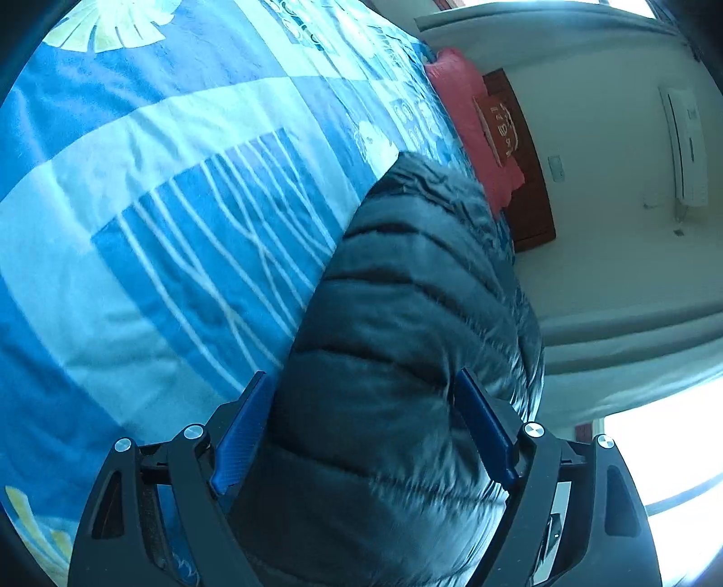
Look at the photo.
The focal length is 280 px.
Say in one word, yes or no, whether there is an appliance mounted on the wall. Yes
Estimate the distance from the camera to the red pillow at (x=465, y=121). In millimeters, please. 916
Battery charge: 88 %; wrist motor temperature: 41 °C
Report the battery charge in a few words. 88 %
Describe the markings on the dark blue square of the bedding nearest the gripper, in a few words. Pale, crossing wavy lines
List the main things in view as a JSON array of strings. ["bed", "patterned bedding", "dark quilted item", "pillows", "headboard", "air conditioner", "curtains", "window", "gripper"]
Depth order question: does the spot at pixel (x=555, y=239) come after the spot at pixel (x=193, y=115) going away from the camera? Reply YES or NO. YES
